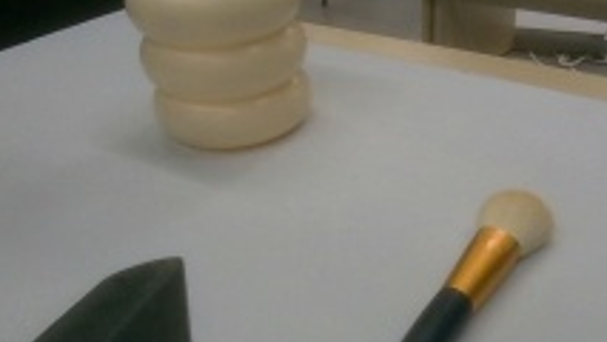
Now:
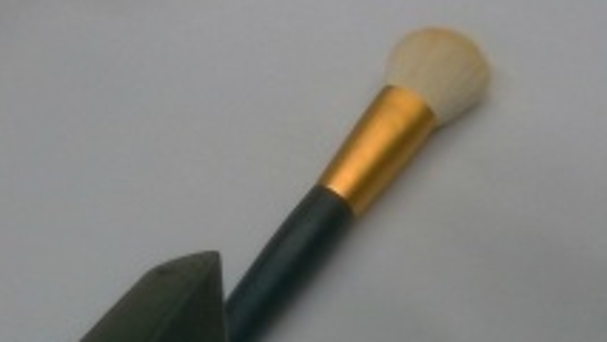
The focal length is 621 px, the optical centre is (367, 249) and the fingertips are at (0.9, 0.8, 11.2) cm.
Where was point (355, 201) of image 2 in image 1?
[473, 298]
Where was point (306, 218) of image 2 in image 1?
[438, 308]
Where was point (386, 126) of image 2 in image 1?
[487, 250]
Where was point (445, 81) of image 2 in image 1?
[524, 223]
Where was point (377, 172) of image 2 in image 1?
[484, 282]
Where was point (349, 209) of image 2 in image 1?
[469, 303]
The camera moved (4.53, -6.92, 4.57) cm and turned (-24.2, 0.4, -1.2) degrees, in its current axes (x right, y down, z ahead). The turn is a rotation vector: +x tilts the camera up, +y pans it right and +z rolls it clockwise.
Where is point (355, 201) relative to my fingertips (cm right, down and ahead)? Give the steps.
Same point in image 1: (473, 298)
Lens distortion: small
Without the rotation = (473, 298) rotated by (24.2, -0.4, 1.2) degrees = (476, 29)
Shift in y = 29 - 201 = -172 px
Pixels from centre = 29 - 249 = -220 px
Depth = (focal length * move down - pixels from centre * move ahead) / shift = (621 * (-6.92) - (-220) * 4.57) / (-172) = (-4297.32 - (-1005.4)) / (-172) = -3291.92 / (-172) = 19.1 cm
Right of the camera = (x - centre x) * depth / focal length = (355 - 367) * 19.1 / 621 = -0.4 cm
Down from the camera = (y - centre y) * depth / focal length = (201 - 249) * 19.1 / 621 = -1.5 cm
From the fingertips = (right, down, depth) - fingertips = (-0.4, -1.5, 19.1) - (0.9, 0.8, 11.2) = (-1.3, -2.3, 7.9) cm
Would closing now pinch that exact spot? no
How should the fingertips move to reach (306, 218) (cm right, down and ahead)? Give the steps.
Same point in image 1: (438, 308)
Lens distortion: small
Without the rotation = (438, 308) rotated by (24.2, -0.4, 1.2) degrees = (439, 40)
Shift in y = 40 - 218 = -178 px
Pixels from centre = 40 - 249 = -209 px
Depth = (focal length * move down - pixels from centre * move ahead) / shift = (621 * (-6.92) - (-209) * 4.57) / (-178) = (-4297.32 - (-955.13)) / (-178) = -3342.19 / (-178) = 18.8 cm
Right of the camera = (x - centre x) * depth / focal length = (306 - 367) * 18.8 / 621 = -1.8 cm
Down from the camera = (y - centre y) * depth / focal length = (218 - 249) * 18.8 / 621 = -0.9 cm
From the fingertips = (right, down, depth) - fingertips = (-1.8, -0.9, 18.8) - (0.9, 0.8, 11.2) = (-2.7, -1.7, 7.6) cm
Would closing now pinch that exact spot? no
